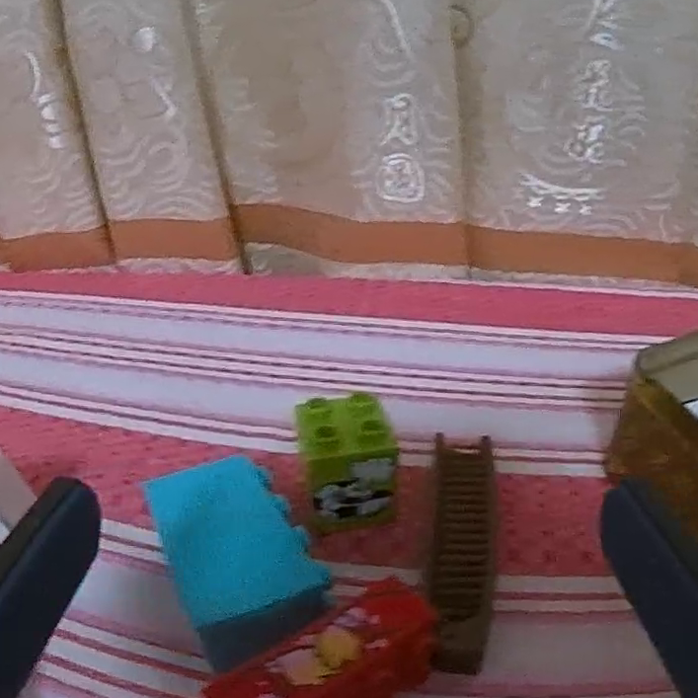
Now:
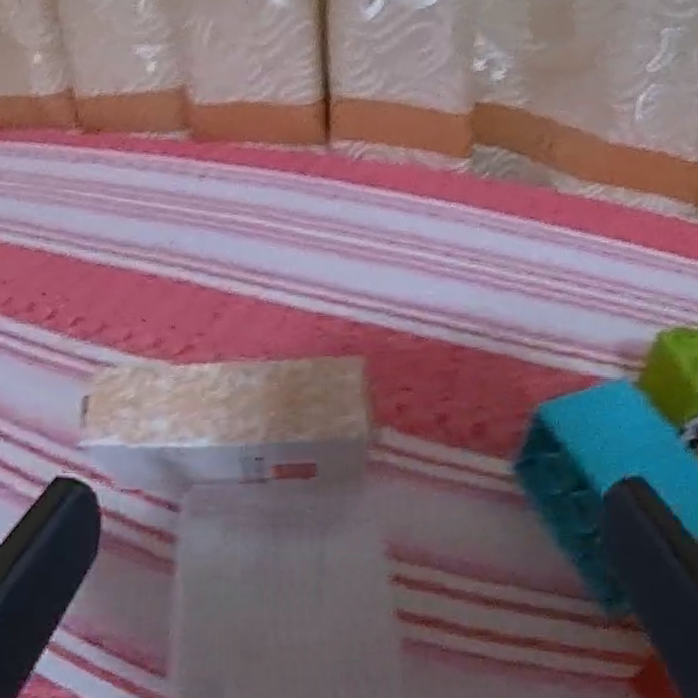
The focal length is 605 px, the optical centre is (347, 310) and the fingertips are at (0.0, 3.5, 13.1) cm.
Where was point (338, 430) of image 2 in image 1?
out of view
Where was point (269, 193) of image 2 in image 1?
[51, 314]
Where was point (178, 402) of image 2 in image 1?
out of view
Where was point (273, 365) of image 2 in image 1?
out of view
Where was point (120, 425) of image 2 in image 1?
out of view
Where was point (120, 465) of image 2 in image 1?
out of view
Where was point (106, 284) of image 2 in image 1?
out of view
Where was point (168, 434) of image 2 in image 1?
out of view
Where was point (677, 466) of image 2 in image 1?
[260, 533]
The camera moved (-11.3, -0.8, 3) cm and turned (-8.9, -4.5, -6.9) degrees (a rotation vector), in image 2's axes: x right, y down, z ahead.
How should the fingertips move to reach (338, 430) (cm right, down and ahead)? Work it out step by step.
Same point in image 1: out of view, so can't triangulate
Estimated depth ≈ 14.9 cm
Right of the camera = (x - centre x) × depth / focal length = (338 - 347) × 14.9 / 605 = -0.2 cm
Down from the camera = (y - centre y) × depth / focal length = (430 - 310) × 14.9 / 605 = 3.0 cm
Offset = (right, down, depth) - fingertips = (-0.2, 3.0, 14.9) - (0.0, 3.5, 13.1) = (-0.2, -0.5, 1.8) cm
Between the fingers? no
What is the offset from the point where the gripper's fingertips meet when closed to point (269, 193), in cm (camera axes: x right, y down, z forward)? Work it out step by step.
Same point in image 1: (51, 314)
Lens distortion: too large to triangulate
Estimated depth ≈ 33.3 cm
Right of the camera ≈ -4.4 cm
Down from the camera ≈ -6.6 cm
Offset = (right, down, depth) - fingertips = (-4.4, -6.6, 33.3) - (0.0, 3.5, 13.1) = (-4.4, -10.1, 20.2) cm
Between the fingers? no
